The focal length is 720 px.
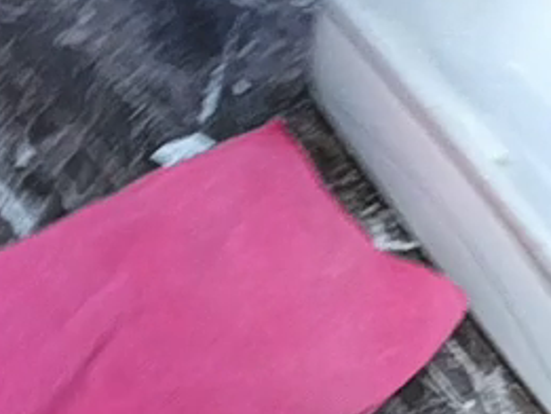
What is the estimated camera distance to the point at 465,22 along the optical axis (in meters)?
0.510

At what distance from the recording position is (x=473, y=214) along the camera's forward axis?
322 mm

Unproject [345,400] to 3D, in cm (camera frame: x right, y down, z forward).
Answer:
(2.7, 7.5, 27.6)

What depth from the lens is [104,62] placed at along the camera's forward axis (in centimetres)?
38.1

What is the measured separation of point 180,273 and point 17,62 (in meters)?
0.154

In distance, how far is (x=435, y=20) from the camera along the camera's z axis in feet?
1.617

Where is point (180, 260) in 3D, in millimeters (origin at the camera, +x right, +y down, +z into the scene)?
(-39, 22, 297)

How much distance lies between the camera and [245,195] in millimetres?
330

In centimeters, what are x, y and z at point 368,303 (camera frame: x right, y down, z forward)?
(4.1, 4.2, 31.2)

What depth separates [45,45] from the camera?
372mm

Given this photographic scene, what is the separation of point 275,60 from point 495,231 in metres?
0.190

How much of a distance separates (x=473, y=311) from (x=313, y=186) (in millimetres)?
101

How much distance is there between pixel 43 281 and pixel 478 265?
196mm

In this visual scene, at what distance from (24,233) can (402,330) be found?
0.166 metres

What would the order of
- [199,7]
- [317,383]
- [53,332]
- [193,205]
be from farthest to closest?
[199,7], [193,205], [317,383], [53,332]

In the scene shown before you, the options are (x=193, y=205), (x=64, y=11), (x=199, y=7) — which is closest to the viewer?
(x=193, y=205)

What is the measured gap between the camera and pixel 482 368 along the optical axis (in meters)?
0.340

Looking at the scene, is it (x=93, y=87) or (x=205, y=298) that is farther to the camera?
(x=93, y=87)

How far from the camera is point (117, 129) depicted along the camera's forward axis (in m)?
0.351

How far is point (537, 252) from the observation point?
29.0 centimetres

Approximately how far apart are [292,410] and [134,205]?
11.1 cm

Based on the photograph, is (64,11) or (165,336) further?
(64,11)

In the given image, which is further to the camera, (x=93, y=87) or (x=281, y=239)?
(x=93, y=87)
